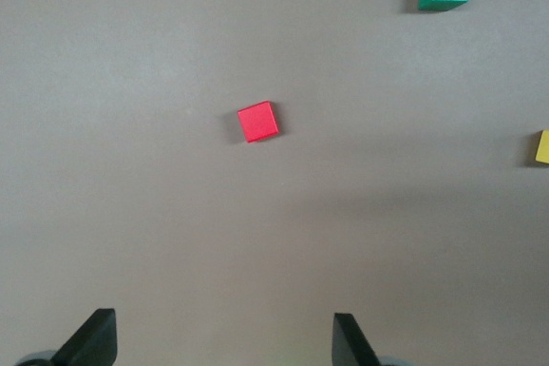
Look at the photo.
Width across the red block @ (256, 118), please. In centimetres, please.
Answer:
4.9 cm
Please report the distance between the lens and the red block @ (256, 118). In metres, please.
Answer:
0.543 m
